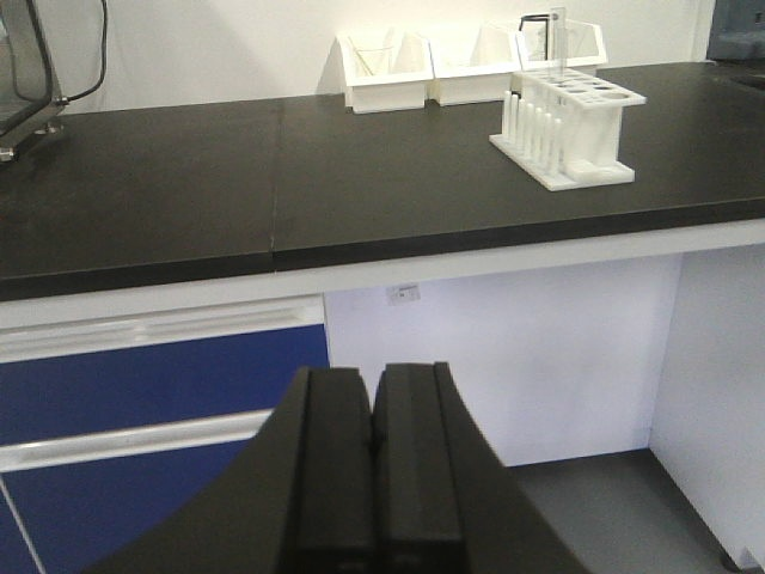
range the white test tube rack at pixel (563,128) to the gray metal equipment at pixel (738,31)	34.6 inches
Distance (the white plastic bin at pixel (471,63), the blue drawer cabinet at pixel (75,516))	42.3 inches
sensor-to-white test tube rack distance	27.4 inches
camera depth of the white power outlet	42.1 inches
